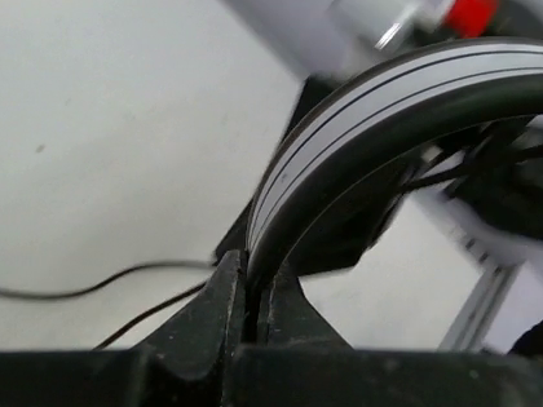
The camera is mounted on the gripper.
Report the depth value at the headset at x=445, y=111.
About 0.097 metres
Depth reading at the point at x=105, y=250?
About 0.520 metres
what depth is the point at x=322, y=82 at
About 0.294 metres
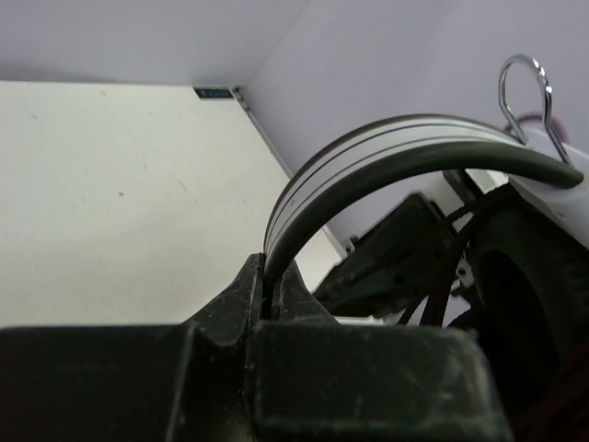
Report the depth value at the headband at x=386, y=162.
About 0.100 metres
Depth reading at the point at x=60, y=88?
About 0.568 metres
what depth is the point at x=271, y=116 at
About 0.900 metres
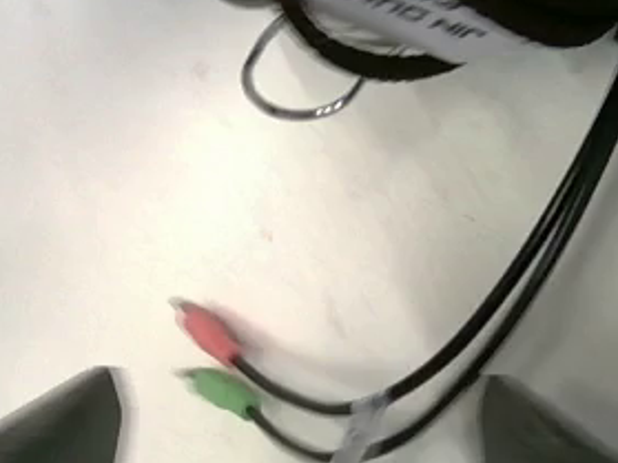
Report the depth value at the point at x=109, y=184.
About 0.312 metres
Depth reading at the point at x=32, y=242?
About 0.363 metres
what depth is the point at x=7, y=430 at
About 0.113 metres
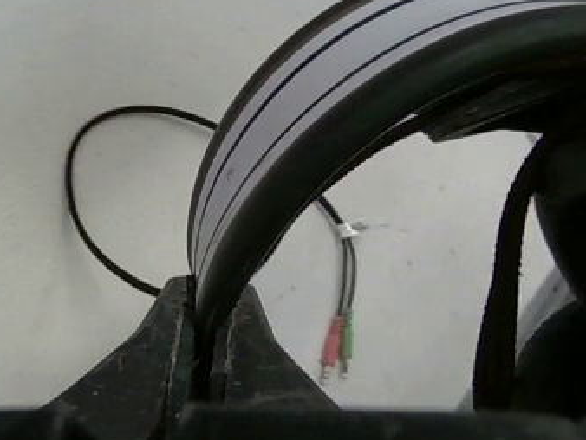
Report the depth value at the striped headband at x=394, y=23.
About 0.120 metres
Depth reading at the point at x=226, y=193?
About 0.123 metres
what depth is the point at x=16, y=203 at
About 0.366 metres
